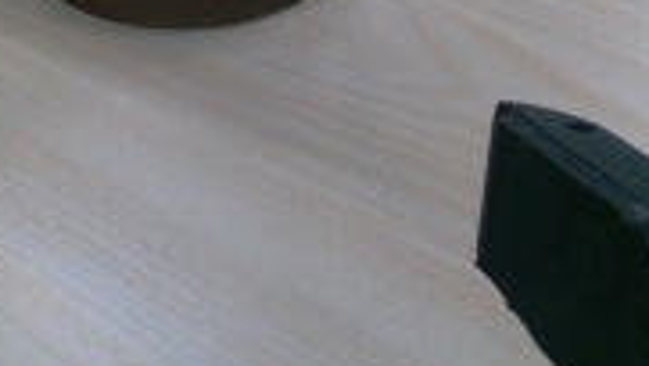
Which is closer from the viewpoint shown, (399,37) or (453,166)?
(453,166)

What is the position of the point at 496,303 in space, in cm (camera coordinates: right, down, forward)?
(3.2, 2.3, 16.5)

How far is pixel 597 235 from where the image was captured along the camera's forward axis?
0.279ft

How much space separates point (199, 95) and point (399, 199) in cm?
5.4

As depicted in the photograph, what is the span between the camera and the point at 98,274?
0.159 metres

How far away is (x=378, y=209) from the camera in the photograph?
17.6cm

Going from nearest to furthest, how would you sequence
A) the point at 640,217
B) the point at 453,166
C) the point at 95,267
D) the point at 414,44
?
the point at 640,217, the point at 95,267, the point at 453,166, the point at 414,44

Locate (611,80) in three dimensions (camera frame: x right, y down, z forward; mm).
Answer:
(68, -26, 205)

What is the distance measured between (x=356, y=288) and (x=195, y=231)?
0.035m

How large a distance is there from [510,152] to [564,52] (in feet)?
0.402

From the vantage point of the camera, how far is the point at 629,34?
0.708 ft

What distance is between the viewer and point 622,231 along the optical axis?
81 mm

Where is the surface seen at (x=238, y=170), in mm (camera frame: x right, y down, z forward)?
(-20, -3, 179)

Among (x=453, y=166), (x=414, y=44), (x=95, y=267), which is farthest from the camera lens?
(x=414, y=44)

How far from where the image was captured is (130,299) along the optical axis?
0.514 feet

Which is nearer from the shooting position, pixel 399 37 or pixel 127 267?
pixel 127 267

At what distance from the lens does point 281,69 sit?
0.652 feet

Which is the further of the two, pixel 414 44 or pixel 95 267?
pixel 414 44

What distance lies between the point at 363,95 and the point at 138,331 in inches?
3.19

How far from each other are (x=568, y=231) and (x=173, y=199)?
0.333ft

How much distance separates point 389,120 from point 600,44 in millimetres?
62

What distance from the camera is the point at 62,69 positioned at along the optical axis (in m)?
0.193

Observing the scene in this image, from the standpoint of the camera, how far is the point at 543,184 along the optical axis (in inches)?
3.65
